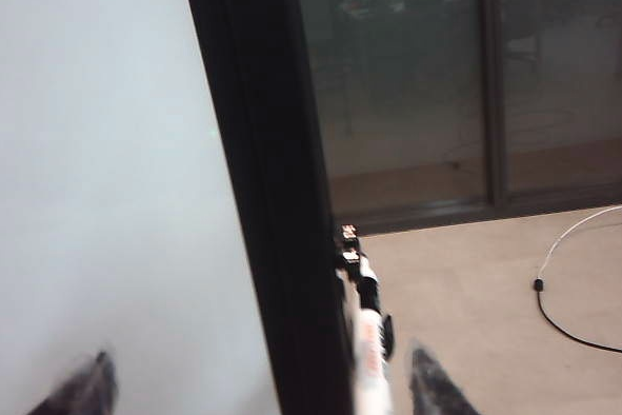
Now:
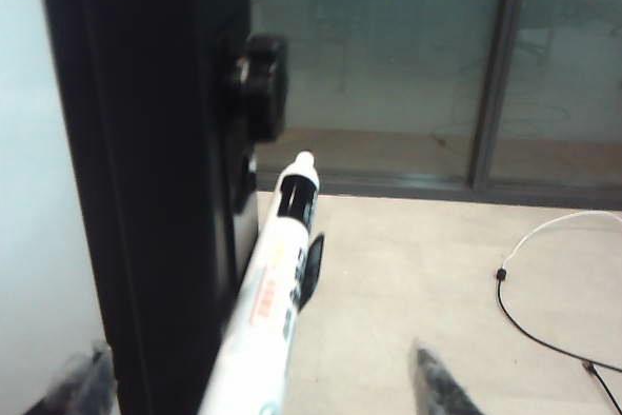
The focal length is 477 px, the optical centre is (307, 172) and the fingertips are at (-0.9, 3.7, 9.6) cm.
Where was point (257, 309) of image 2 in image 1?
[369, 366]
